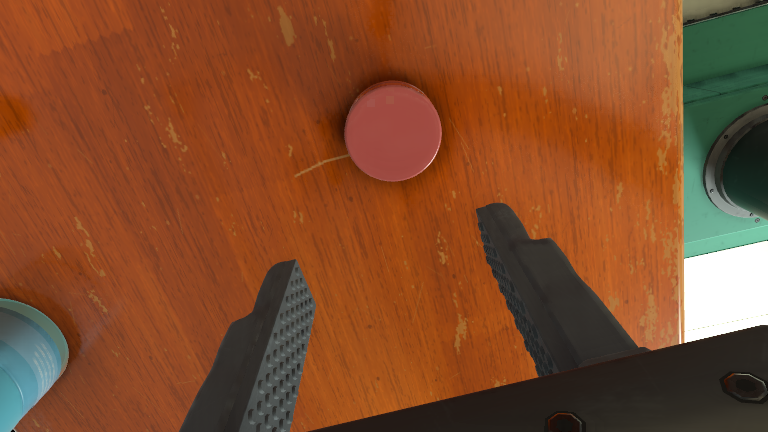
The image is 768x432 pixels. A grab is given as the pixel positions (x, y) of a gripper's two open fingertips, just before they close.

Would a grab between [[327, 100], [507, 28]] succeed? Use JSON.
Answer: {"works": false, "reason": "slips"}

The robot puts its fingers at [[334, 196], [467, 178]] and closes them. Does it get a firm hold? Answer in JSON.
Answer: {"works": false, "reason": "slips"}

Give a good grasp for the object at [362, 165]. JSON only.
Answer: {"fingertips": [[324, 136], [463, 119]]}

